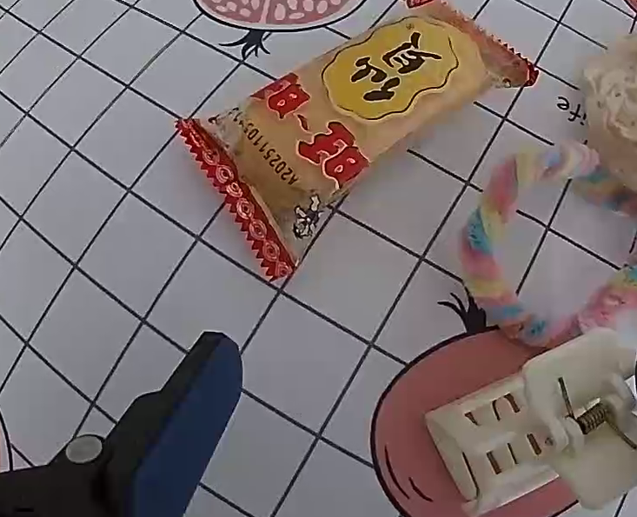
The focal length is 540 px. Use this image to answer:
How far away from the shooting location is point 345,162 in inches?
5.40

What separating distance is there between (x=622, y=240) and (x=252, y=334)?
0.120 meters

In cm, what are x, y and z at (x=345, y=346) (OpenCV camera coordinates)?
(0.7, 2.4, 14.7)

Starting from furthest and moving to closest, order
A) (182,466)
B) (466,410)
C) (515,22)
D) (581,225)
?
(515,22), (581,225), (466,410), (182,466)

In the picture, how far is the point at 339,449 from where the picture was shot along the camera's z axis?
138mm

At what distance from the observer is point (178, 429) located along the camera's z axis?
88 mm

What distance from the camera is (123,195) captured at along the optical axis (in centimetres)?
16.3

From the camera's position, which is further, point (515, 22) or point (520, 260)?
point (515, 22)

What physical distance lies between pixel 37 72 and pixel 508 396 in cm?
19.9

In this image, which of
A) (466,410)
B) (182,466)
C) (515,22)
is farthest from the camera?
(515,22)

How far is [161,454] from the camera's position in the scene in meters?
0.082

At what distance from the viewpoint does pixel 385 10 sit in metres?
0.186

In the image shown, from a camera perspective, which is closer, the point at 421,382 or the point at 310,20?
the point at 421,382

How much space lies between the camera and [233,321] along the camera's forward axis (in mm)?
150

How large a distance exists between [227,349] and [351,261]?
5.7 centimetres

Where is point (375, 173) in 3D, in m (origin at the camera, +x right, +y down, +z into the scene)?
(0.018, -0.026, 0.164)

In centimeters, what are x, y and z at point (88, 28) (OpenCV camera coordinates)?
(-9.7, -8.7, 18.7)

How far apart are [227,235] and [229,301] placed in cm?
2.0

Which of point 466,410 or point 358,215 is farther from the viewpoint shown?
point 358,215

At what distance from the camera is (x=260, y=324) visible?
15.0 cm

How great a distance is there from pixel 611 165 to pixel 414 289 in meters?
0.071

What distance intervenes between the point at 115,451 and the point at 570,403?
3.83 inches

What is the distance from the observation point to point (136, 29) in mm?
185
